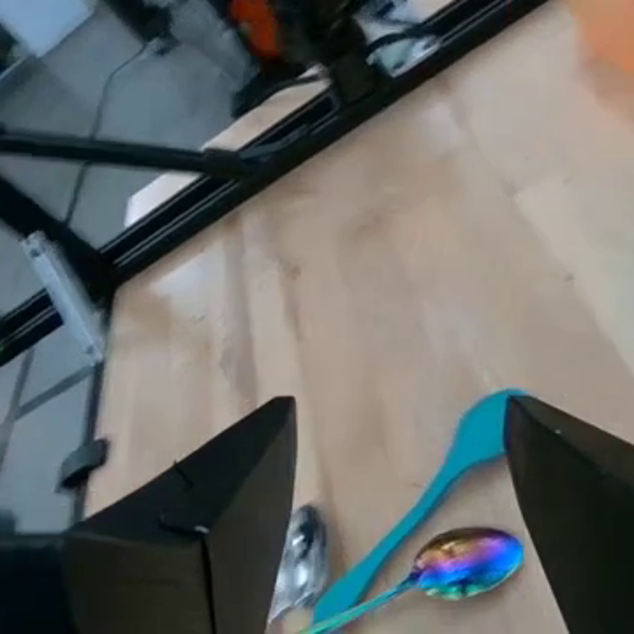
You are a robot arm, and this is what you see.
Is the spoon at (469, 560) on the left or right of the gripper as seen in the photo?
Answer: Right.
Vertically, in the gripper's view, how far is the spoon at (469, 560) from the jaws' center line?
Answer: Down: 0.152 m.
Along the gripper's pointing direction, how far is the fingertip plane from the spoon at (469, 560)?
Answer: 0.123 m.
